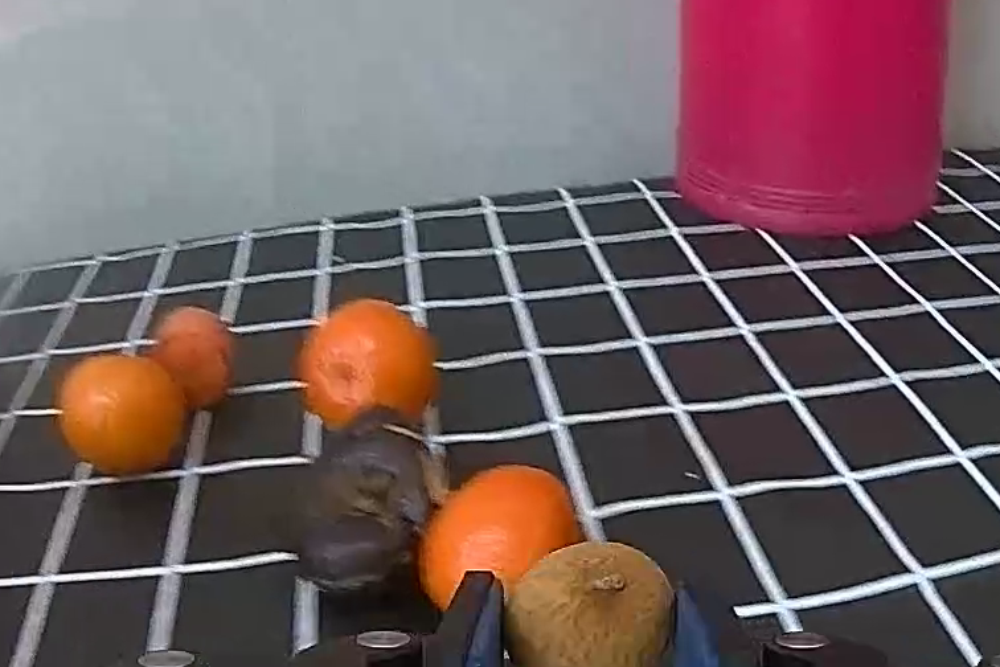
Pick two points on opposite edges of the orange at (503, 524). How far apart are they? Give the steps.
Physical span ≈ 4.0 cm
Edge pixels: (422, 582), (561, 483)
Apparent span = √((561 - 422)² + (582 - 483)²) = 171 px
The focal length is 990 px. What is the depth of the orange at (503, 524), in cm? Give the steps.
Distance from the camera = focal length × physical span / apparent span = 990 × 4.0 / 171 = 23.2 cm
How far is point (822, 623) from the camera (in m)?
0.233
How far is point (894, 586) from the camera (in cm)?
24.3
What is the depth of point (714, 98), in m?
0.443
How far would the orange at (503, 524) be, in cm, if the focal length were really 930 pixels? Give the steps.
Distance from the camera = focal length × physical span / apparent span = 930 × 4.0 / 171 = 21.8 cm
